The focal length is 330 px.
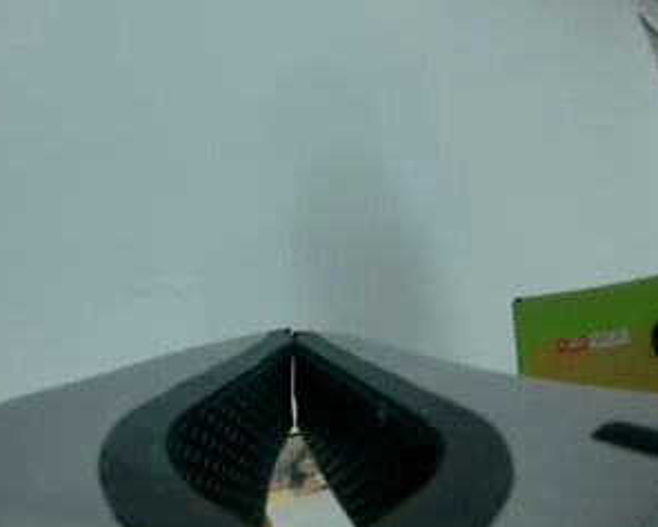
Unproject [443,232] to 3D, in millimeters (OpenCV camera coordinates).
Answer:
(225, -55, 655)

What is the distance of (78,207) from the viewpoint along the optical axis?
41.4 cm

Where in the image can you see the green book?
(623, 323)

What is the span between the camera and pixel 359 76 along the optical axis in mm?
572

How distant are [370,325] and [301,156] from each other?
31.4cm

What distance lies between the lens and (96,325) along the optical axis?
0.439 metres

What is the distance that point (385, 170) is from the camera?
599mm

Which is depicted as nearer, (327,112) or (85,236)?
(85,236)

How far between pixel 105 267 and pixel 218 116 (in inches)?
11.53

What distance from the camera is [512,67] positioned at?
2.437 ft

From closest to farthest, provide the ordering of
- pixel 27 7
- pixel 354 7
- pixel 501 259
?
pixel 27 7
pixel 354 7
pixel 501 259

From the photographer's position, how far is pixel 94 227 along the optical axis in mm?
426

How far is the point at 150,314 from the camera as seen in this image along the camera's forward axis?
46.8 centimetres

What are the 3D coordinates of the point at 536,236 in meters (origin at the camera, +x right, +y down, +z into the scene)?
(0.505, -0.042, 0.770)

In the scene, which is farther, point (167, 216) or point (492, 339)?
point (492, 339)

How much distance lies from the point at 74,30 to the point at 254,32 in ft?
1.057

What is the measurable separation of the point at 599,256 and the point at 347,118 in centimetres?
88.5

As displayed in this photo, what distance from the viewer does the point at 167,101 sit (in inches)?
17.60
